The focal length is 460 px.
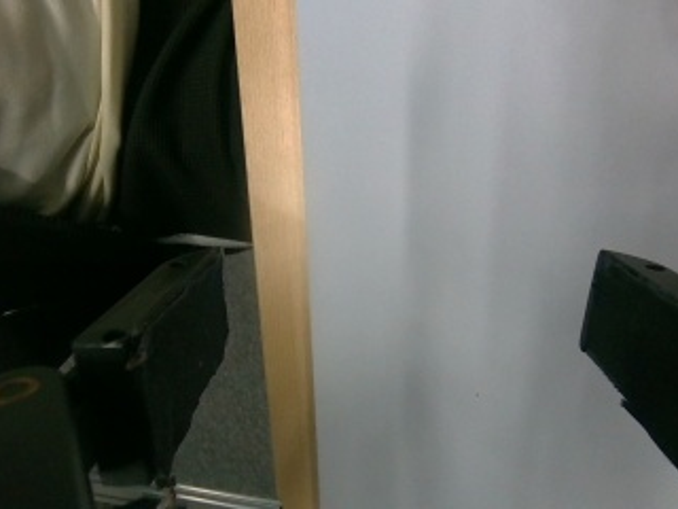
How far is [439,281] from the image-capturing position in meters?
0.199

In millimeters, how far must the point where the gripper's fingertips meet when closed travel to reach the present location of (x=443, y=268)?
91

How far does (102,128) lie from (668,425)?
284mm

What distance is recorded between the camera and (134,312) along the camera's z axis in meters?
0.072

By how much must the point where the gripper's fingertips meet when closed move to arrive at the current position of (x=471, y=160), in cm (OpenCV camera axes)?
(3.9, -4.4, 7.1)

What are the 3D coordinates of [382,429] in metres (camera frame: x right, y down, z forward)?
(0.022, 0.086, 0.226)

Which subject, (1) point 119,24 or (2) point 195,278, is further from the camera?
(1) point 119,24

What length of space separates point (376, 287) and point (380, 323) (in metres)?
0.018

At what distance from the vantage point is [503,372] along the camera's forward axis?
0.669ft

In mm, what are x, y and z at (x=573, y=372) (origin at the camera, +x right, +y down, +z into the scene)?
(103, 51, 196)

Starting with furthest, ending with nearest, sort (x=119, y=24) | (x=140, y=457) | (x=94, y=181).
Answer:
(x=94, y=181)
(x=119, y=24)
(x=140, y=457)

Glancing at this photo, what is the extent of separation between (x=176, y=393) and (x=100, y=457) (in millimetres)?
13

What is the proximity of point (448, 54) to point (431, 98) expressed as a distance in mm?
17

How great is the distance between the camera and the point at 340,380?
0.735 feet

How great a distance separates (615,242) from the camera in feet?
0.586

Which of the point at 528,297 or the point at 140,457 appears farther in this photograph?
the point at 528,297

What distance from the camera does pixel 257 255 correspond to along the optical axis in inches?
8.96

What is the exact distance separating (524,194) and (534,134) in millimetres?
23

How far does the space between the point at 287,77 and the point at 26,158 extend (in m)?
0.151

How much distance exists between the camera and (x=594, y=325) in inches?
3.62

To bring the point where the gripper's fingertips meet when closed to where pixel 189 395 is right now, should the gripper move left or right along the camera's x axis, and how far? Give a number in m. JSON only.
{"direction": "left", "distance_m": 0.039}

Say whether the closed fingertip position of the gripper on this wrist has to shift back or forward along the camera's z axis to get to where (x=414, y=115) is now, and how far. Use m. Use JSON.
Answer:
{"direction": "forward", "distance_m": 0.072}

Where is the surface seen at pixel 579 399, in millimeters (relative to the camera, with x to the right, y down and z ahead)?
(107, 64, 199)

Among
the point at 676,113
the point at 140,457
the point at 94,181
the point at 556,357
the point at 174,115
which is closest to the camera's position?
the point at 140,457

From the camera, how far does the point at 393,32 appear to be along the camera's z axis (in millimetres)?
177

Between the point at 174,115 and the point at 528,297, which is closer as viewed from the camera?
the point at 528,297

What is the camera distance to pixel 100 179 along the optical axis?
28.7 cm
